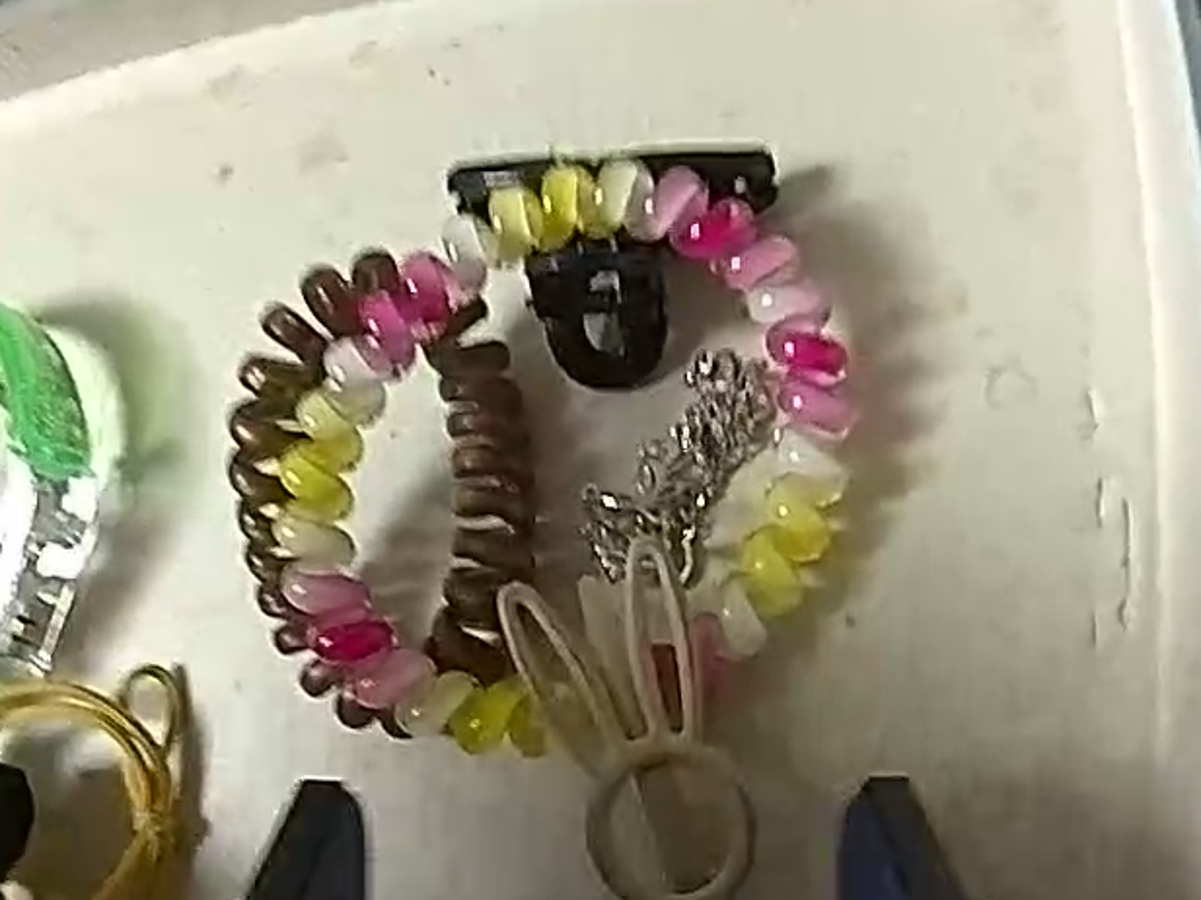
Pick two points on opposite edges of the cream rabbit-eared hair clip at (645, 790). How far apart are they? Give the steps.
Actual size: about 1.7 cm
Opposite edges: (586, 811), (730, 761)
Size in the image = sqrt((730 - 586)^2 + (811 - 761)^2) = 152 px
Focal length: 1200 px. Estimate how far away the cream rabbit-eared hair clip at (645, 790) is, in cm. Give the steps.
Depth = focal length * actual size / size in the image = 1200 * 1.7 / 152 = 13.4 cm
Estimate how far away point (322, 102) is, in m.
0.191
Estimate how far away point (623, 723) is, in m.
0.137
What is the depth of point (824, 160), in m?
0.157
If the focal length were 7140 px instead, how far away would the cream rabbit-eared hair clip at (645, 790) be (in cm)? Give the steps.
Depth = focal length * actual size / size in the image = 7140 * 1.7 / 152 = 79.9 cm
